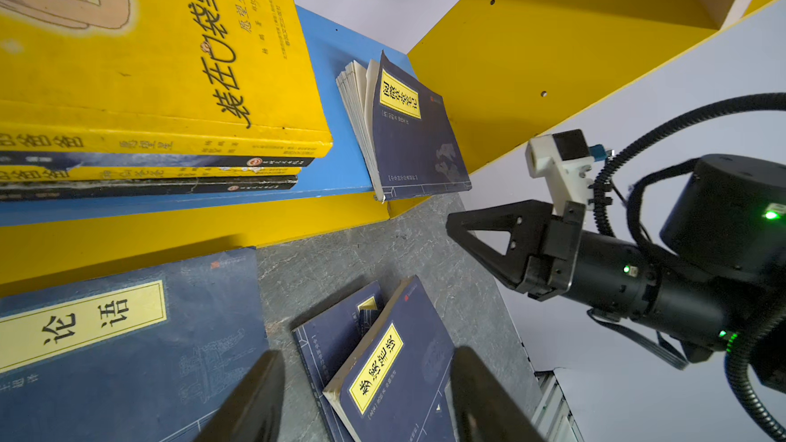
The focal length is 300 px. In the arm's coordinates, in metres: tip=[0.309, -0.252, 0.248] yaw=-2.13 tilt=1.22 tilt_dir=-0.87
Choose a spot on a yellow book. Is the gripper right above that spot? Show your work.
Yellow book: at (108, 42)
Where the gripper would land: (176, 406)
Error right in the picture ≈ -0.106 m
Error up in the picture ≈ 0.101 m
Picture right, in the arm's axes = (cos(yaw), sin(yaw)) = (cos(-2.13), sin(-2.13)) = (-0.531, -0.848)
Picture up, in the arm's axes = (-sin(yaw), cos(yaw)) = (0.848, -0.531)
Move = error right × picture right + error up × picture up = -0.106 × (-0.531, -0.848) + 0.101 × (0.848, -0.531) = (0.142, 0.036) m
Goal = tip + move = (0.309, -0.252) + (0.142, 0.036) = (0.451, -0.216) m
Distance to move = √(0.142² + 0.036²) = 0.146 m
Lined up (within 0.02 m)? 0.146 ≥ 0.02, so no
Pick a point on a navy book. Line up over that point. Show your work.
Navy book: at (90, 373)
Where the gripper would land: (176, 406)
Error right in the picture ≈ -0.061 m
Error up in the picture ≈ 0.015 m
Picture right, in the arm's axes = (cos(yaw), sin(yaw)) = (cos(-2.13), sin(-2.13)) = (-0.531, -0.848)
Picture up, in the arm's axes = (-sin(yaw), cos(yaw)) = (0.848, -0.531)
Move = error right × picture right + error up × picture up = -0.061 × (-0.531, -0.848) + 0.015 × (0.848, -0.531) = (0.045, 0.044) m
Goal = tip + move = (0.309, -0.252) + (0.045, 0.044) = (0.354, -0.208) m
Distance to move = √(0.045² + 0.044²) = 0.063 m
Lined up before the move (within 0.02 m)? 0.063 ≥ 0.02, so no
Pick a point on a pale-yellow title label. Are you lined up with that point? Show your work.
Pale-yellow title label: at (31, 336)
Where the gripper would land: (176, 406)
Error right in the picture ≈ -0.100 m
Error up in the picture ≈ 0.031 m
Picture right, in the arm's axes = (cos(yaw), sin(yaw)) = (cos(-2.13), sin(-2.13)) = (-0.531, -0.848)
Picture up, in the arm's axes = (-sin(yaw), cos(yaw)) = (0.848, -0.531)
Move = error right × picture right + error up × picture up = -0.100 × (-0.531, -0.848) + 0.031 × (0.848, -0.531) = (0.079, 0.068) m
Goal = tip + move = (0.309, -0.252) + (0.079, 0.068) = (0.388, -0.184) m
Distance to move = √(0.079² + 0.068²) = 0.104 m
Lined up (within 0.02 m)? 0.104 ≥ 0.02, so no
